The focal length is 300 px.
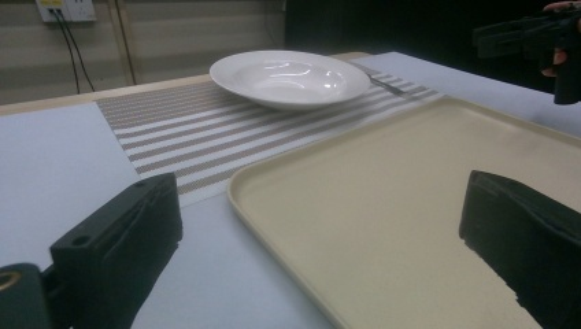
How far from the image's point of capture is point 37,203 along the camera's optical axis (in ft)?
0.72

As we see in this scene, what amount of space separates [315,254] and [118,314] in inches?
5.73

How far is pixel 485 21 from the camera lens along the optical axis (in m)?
0.76

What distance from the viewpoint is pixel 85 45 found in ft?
3.97

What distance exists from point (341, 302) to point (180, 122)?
0.26 meters

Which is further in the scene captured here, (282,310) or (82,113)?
(82,113)

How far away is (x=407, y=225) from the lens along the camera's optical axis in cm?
22.2

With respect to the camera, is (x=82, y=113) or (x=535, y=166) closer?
(x=535, y=166)

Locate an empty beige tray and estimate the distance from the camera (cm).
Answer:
(413, 180), 27.1 cm

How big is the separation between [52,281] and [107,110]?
0.35 metres

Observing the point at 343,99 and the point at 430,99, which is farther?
the point at 430,99

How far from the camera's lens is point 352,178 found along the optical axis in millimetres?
265

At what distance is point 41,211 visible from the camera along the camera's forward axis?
0.697ft

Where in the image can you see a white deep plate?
(292,77)

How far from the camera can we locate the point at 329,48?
1389 millimetres

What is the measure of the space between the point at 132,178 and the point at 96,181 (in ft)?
0.09

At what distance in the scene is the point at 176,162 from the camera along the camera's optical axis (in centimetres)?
27.3

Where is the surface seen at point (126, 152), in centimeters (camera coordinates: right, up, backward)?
(-15.5, 1.1, -28.0)

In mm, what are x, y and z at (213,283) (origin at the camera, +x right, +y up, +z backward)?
(-46, -70, -176)
